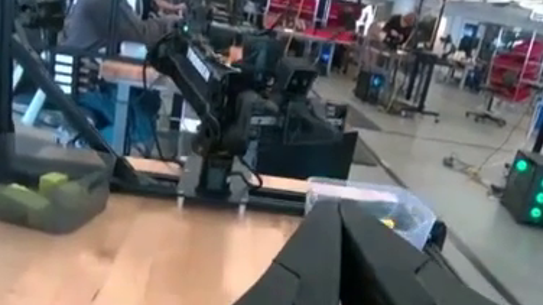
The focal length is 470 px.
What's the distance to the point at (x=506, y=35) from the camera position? The point at (x=506, y=35) sits about 504.6 cm away.
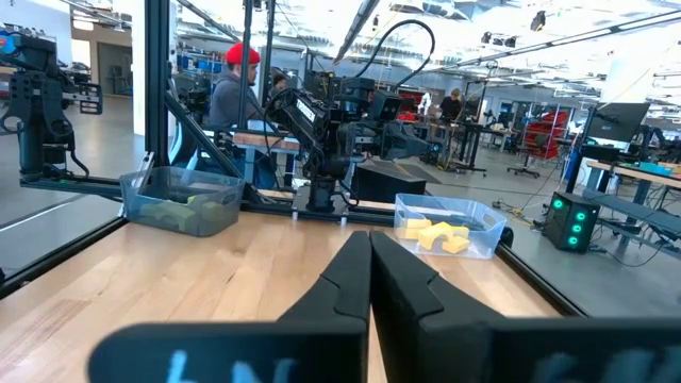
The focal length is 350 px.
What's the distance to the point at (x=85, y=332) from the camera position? The point at (x=85, y=332) sits about 35.5 cm away.
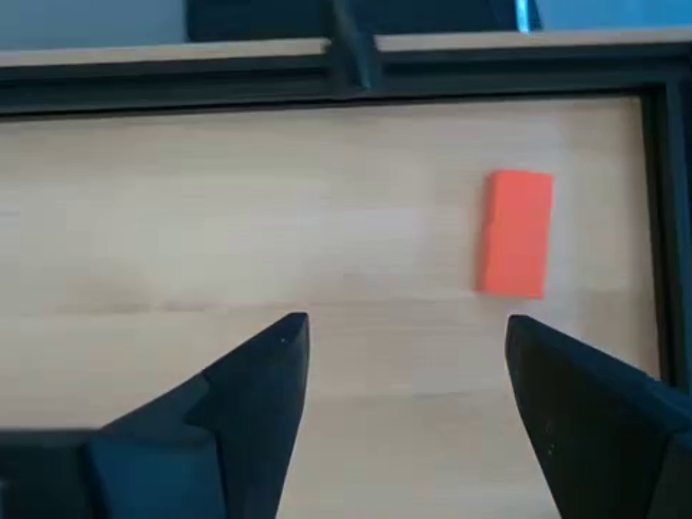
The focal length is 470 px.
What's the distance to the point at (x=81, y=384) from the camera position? The point at (x=81, y=384) sits about 24.3 cm away.
